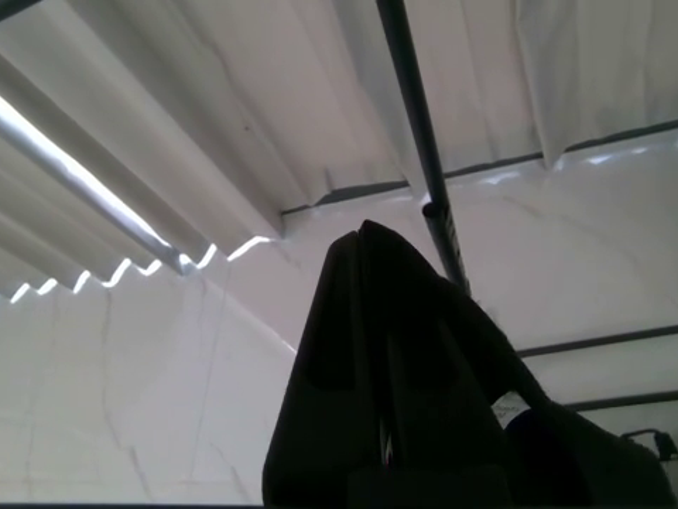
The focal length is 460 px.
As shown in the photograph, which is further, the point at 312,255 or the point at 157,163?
the point at 312,255

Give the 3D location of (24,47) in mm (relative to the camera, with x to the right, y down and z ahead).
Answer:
(-712, -470, 1002)

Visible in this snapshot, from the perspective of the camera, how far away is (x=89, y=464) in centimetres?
142.1

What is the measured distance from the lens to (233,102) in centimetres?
132.5

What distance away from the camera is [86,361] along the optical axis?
5.406 ft

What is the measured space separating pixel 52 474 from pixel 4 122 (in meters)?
1.108

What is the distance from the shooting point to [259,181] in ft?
5.065

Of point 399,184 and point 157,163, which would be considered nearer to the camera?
point 157,163

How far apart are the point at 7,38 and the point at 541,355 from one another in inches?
56.73

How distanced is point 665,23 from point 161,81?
1.250 m

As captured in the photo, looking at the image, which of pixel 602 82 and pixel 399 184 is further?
pixel 399 184

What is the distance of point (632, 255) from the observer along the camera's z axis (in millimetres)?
1188

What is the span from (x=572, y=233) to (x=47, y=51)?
4.592ft

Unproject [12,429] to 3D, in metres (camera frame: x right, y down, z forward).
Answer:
(-1.191, 0.636, 1.603)

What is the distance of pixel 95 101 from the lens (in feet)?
3.743

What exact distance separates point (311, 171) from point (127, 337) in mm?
897

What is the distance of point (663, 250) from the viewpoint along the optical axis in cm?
116.9

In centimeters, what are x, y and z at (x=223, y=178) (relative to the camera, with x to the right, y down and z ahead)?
(-35.4, -23.2, 139.1)

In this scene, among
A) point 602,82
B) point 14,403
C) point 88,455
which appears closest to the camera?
point 602,82

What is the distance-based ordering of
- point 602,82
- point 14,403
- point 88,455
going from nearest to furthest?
point 602,82 → point 88,455 → point 14,403

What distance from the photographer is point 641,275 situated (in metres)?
1.155

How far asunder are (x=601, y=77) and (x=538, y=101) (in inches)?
6.89

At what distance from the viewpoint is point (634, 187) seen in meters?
1.279
